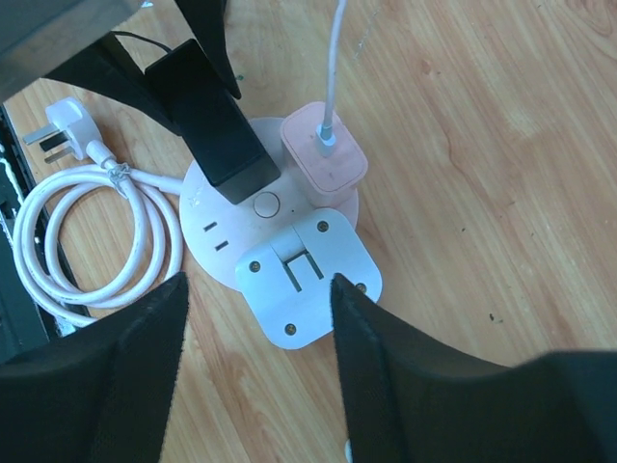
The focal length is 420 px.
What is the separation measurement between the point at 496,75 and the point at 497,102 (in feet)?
0.06

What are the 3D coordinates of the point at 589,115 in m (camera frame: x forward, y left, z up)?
(0.257, -0.165, 0.069)

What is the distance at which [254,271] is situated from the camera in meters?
0.21

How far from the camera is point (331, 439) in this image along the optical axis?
24.8 cm

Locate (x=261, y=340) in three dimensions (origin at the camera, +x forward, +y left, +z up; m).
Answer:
(0.254, 0.029, -0.067)

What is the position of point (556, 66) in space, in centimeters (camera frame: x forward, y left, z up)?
(25.9, -14.8, 9.9)

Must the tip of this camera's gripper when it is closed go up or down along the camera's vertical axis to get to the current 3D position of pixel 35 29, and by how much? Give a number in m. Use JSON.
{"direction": "up", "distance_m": 0.051}

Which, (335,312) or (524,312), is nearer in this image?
(335,312)

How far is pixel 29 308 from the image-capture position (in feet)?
0.85

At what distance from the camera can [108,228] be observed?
0.857 ft

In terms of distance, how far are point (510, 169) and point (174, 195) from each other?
206 mm

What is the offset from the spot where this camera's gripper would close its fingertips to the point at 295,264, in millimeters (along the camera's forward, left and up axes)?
(56, -11, 2)

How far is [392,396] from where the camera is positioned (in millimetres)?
72

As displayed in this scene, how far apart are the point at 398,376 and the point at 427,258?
7.60 inches

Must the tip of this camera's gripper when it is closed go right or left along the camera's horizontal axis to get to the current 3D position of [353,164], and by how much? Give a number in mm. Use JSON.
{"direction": "right", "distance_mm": 37}

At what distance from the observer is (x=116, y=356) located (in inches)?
3.10

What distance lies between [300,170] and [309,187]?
0.033 ft

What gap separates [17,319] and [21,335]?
0.01m

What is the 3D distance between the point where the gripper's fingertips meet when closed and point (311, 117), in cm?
8.1

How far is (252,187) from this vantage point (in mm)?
213

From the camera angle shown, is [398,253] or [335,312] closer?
[335,312]

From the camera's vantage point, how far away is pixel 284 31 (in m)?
0.27

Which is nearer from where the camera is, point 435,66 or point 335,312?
point 335,312

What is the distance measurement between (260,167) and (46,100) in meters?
0.18

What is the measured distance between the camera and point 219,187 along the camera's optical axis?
189 mm
